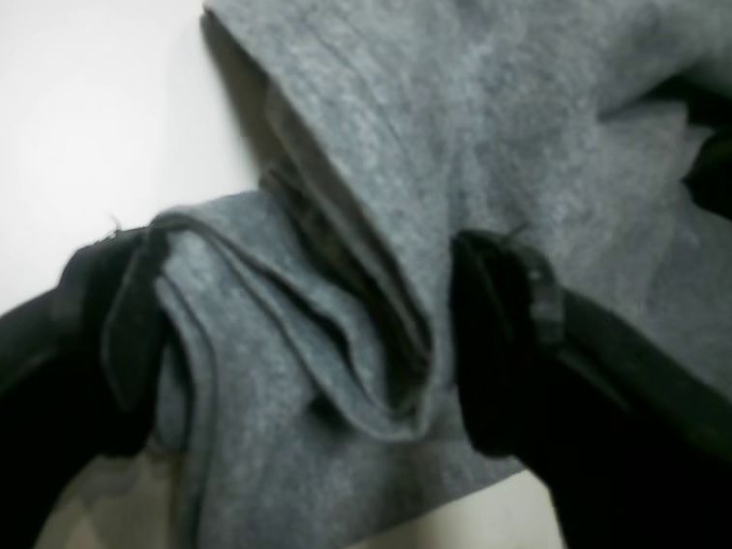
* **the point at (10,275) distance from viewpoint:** 100 millimeters
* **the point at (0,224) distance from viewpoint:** 99 millimeters
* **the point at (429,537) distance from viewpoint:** 137 millimeters
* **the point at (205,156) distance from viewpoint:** 115 millimeters
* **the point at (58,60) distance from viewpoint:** 104 millimeters
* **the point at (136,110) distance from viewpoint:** 110 millimeters
